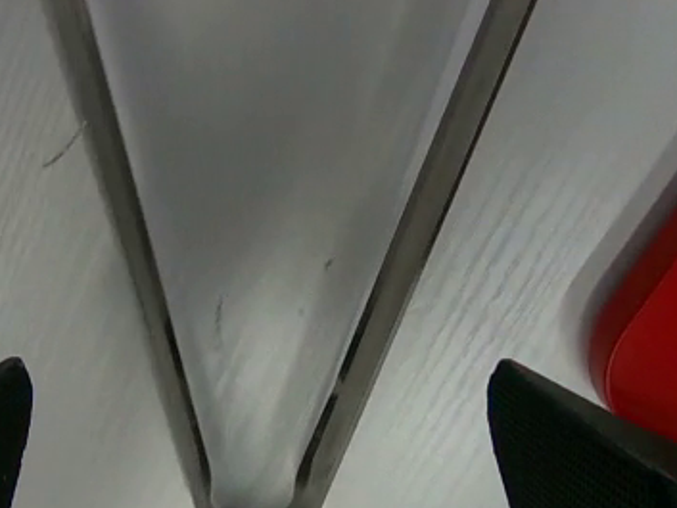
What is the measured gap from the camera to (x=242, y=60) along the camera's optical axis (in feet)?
0.52

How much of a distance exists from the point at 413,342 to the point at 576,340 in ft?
0.13

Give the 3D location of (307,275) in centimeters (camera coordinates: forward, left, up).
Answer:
(17.5, 0.7, -0.5)

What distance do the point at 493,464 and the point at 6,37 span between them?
154mm

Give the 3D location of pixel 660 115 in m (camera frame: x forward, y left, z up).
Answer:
(0.169, -0.069, 0.029)

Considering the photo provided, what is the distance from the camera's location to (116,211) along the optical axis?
0.543 ft

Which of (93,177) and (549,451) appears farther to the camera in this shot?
(93,177)

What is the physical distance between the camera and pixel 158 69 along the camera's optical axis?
15.6cm

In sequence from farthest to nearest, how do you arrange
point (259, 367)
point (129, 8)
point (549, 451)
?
point (259, 367) > point (129, 8) > point (549, 451)

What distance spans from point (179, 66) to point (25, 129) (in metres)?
0.04

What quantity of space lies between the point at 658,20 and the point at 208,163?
9.8cm

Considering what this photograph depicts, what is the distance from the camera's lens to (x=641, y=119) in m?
0.17

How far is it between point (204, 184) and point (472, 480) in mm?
104

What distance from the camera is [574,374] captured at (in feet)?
0.62

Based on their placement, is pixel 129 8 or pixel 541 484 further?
pixel 129 8

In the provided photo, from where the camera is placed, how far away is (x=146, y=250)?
0.554 ft

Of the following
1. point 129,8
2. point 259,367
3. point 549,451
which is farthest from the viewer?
point 259,367

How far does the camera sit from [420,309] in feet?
0.59

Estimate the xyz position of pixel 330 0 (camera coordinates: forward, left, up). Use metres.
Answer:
(0.155, 0.002, 0.051)

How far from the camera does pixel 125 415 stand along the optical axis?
0.601ft

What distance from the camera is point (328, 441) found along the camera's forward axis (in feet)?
0.62

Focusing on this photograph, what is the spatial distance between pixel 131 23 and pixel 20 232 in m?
0.05
